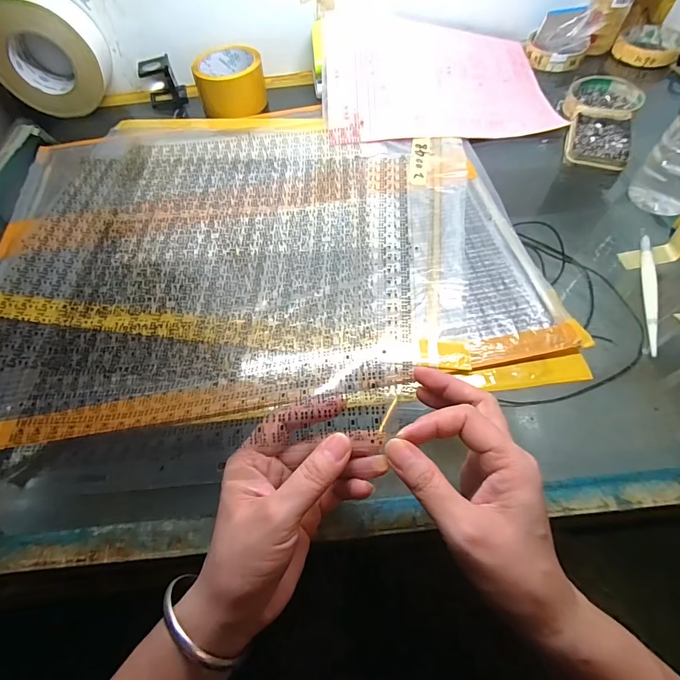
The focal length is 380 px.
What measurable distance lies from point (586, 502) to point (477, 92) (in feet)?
1.655

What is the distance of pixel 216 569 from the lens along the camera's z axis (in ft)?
0.681

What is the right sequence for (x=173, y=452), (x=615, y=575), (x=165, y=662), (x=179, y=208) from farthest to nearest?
(x=615, y=575)
(x=179, y=208)
(x=173, y=452)
(x=165, y=662)

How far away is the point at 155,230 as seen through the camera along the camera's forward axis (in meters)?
0.404

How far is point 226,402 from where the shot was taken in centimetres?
26.4

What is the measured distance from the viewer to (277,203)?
42.0 centimetres

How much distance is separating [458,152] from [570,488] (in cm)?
37.2

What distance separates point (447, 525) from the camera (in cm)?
20.4

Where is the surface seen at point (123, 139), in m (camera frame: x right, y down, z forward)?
(-0.304, -0.283, 0.504)

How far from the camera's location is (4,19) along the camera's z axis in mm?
439

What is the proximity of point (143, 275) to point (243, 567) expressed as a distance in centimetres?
29.2

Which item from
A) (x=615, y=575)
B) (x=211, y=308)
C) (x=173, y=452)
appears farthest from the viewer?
(x=615, y=575)

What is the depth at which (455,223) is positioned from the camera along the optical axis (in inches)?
15.69

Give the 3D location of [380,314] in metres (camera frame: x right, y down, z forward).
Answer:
(0.035, -0.024, 0.341)

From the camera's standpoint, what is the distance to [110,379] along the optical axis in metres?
0.314

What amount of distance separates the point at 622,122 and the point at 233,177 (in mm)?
478

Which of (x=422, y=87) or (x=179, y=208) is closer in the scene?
(x=179, y=208)

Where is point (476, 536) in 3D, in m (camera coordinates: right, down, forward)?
(0.067, 0.097, 0.199)

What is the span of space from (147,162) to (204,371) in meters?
0.327

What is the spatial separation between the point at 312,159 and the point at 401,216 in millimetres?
143

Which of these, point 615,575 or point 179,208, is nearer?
point 179,208

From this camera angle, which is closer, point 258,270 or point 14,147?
point 258,270

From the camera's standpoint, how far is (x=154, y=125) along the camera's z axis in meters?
0.532
